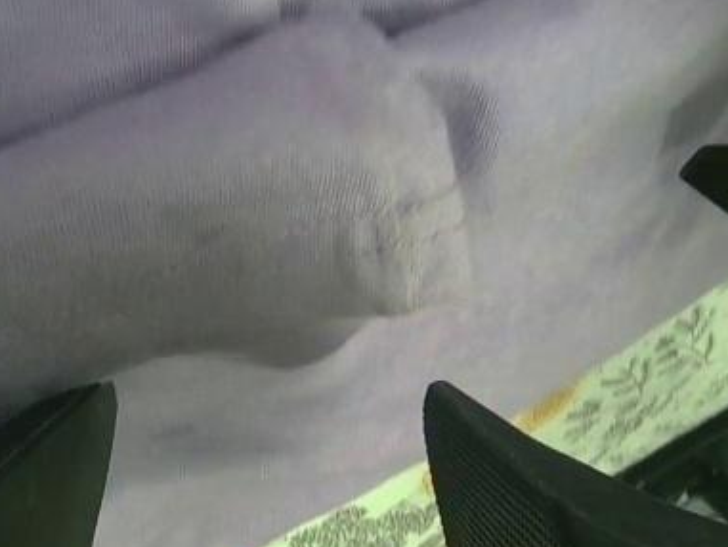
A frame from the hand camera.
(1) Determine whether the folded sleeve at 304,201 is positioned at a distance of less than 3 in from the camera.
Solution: no
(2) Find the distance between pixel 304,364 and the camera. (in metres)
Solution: 0.16 m
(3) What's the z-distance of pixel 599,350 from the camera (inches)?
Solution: 10 in
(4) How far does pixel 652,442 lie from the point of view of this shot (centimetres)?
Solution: 42 cm
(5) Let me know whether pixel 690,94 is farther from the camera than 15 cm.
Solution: yes
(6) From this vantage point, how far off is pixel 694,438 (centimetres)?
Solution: 46 cm
